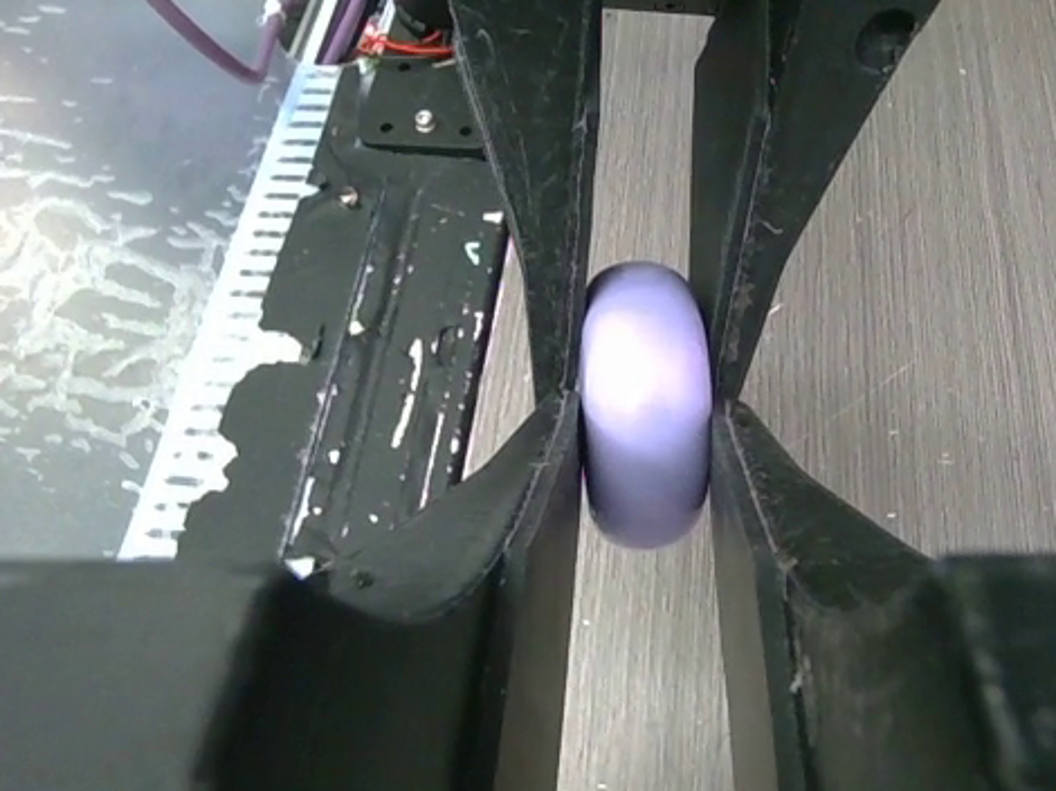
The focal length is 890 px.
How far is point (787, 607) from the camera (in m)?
0.065
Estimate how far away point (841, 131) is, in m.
0.124
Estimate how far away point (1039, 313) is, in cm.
38.5
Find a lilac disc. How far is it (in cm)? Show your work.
Pixel: (643, 335)
Endpoints: (645, 264), (645, 547)
Size in pixels = 547 - 264 = 283 px
True size ~ 4.6 cm
Distance = focal length * true size / size in pixels = 890 * 4.6 / 283 = 14.5 cm
